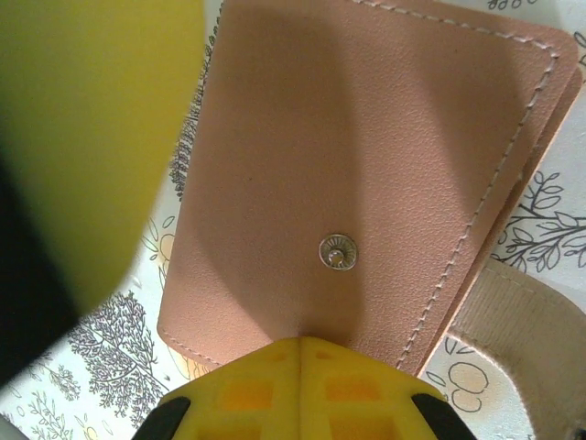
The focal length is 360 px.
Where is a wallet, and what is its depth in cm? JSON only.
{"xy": [373, 137], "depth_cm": 7.3}
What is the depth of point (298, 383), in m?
0.068
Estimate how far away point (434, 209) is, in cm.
7.2
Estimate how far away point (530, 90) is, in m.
0.062
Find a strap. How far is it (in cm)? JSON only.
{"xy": [515, 320], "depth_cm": 7.5}
